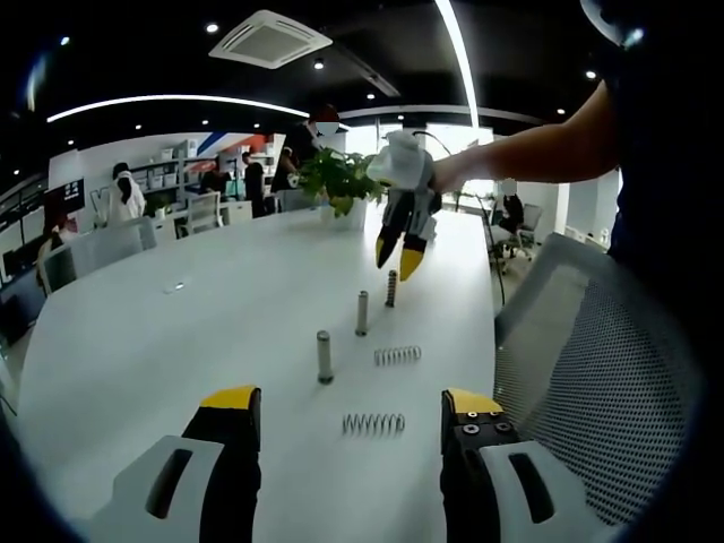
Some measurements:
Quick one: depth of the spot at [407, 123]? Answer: About 198.3in.
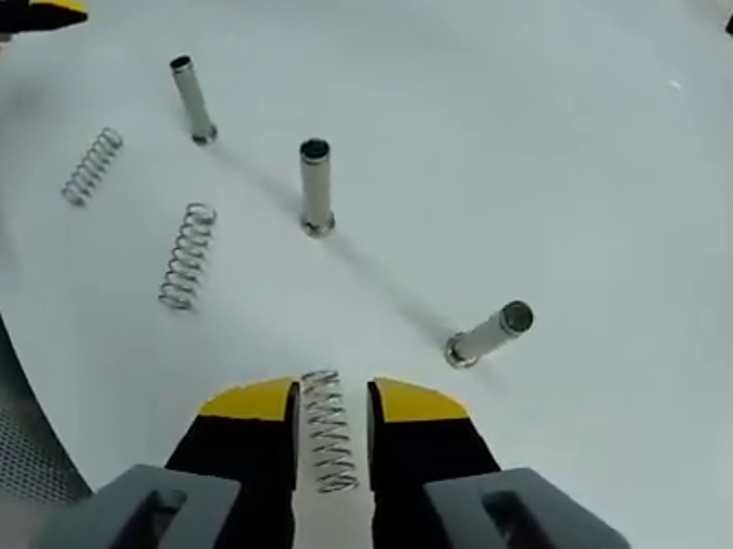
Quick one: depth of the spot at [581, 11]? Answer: About 13.2in.
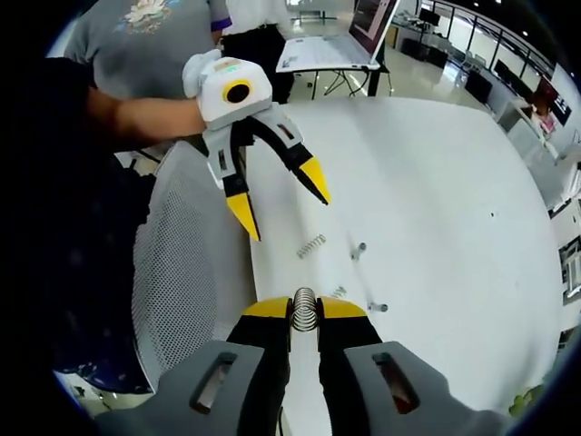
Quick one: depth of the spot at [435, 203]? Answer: About 13.3in.
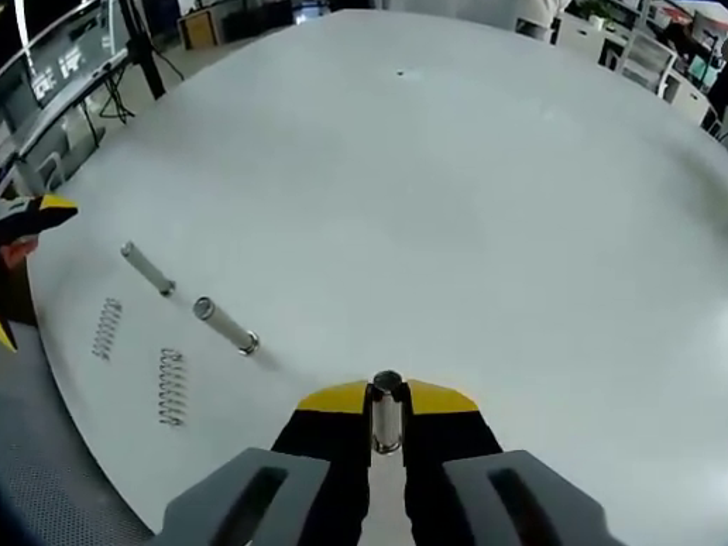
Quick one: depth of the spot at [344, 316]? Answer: About 7.4in.
